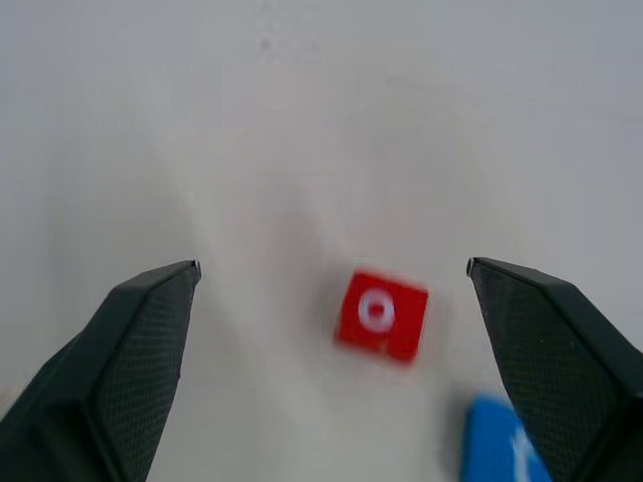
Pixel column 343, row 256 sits 17.7 centimetres from the camera.
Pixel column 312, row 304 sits 16.4 centimetres from the camera.
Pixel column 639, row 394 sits 5.4 centimetres from the camera.
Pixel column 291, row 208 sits 19.6 centimetres from the camera.
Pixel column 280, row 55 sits 27.0 centimetres from the camera.
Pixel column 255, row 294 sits 16.7 centimetres from the camera.
